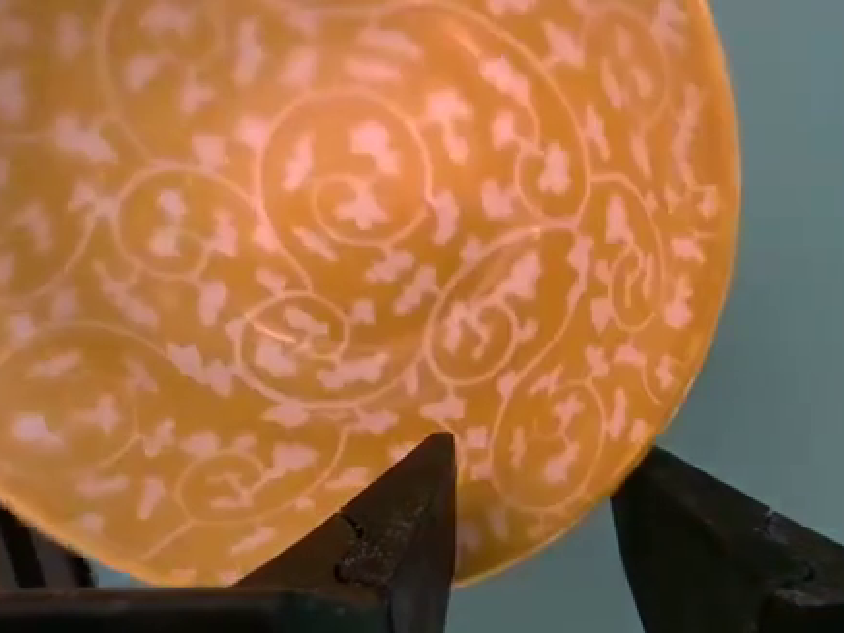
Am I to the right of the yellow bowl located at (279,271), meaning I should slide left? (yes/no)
Yes.
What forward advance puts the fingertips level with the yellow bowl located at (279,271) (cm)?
Around 3.1cm.
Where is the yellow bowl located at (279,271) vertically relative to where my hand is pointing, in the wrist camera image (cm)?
2.7cm up.
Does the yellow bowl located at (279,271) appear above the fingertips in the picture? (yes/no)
Yes.
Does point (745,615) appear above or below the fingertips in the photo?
Below.
